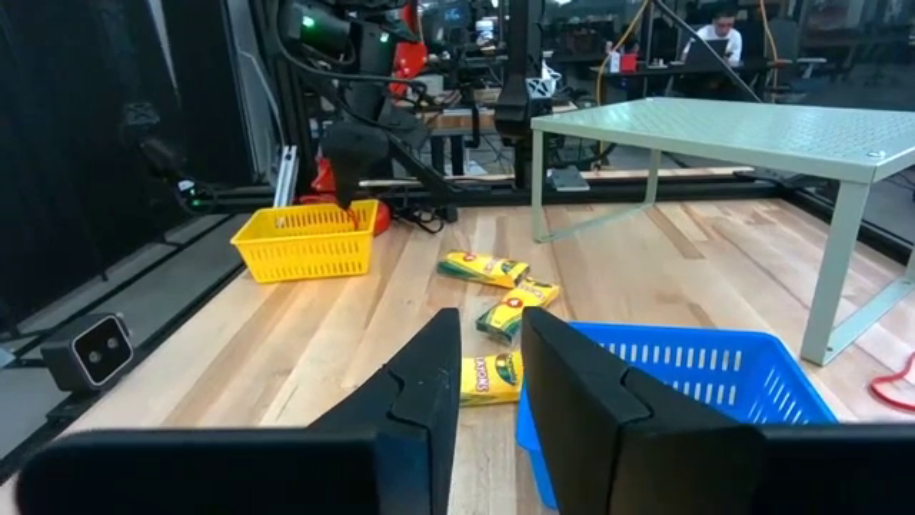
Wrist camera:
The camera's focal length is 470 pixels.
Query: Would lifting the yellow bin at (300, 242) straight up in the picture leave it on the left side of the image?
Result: Yes.
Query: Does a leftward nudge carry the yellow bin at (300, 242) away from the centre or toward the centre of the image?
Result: Away from the centre.
